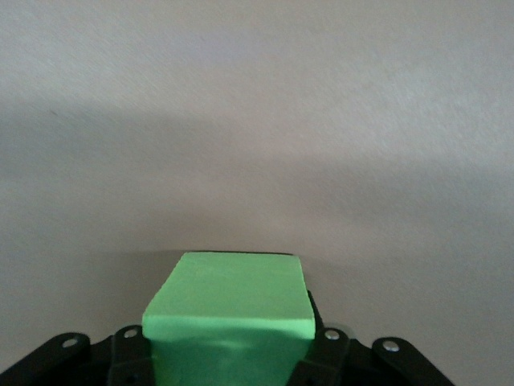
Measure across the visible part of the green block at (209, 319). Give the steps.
True size: about 5.8 cm
Edges: (143, 319), (313, 319)
Apparent size = 313 - 143 = 170 px
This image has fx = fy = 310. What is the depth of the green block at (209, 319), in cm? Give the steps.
Distance = focal length * true size / apparent size = 310 * 5.8 / 170 = 10.6 cm
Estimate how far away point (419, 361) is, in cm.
9.8
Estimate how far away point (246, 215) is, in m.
0.160
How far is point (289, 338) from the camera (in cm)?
10.6
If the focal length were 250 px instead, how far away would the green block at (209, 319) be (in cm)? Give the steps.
Distance = focal length * true size / apparent size = 250 * 5.8 / 170 = 8.5 cm
